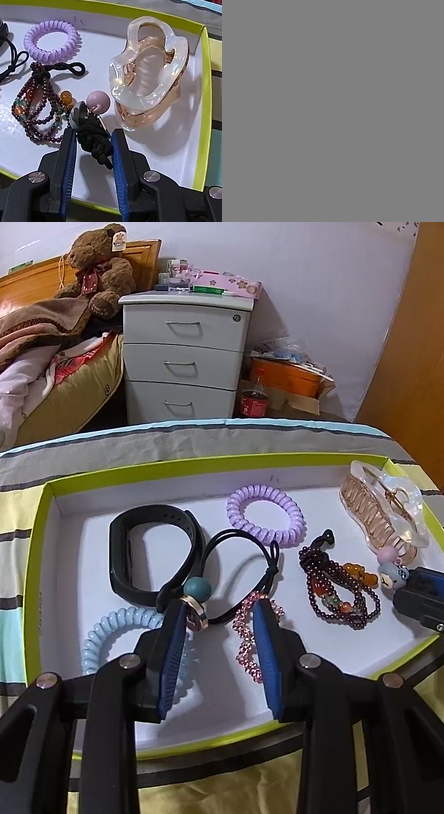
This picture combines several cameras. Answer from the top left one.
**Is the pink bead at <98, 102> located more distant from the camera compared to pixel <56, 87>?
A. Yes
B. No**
B

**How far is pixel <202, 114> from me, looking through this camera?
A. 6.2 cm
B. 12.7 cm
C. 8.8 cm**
B

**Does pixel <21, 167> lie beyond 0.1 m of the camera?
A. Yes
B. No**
A

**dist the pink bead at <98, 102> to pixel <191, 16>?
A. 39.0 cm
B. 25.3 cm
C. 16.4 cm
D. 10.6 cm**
C

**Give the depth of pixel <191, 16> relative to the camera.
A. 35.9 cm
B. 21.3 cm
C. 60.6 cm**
B

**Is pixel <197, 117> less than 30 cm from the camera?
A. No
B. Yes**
B

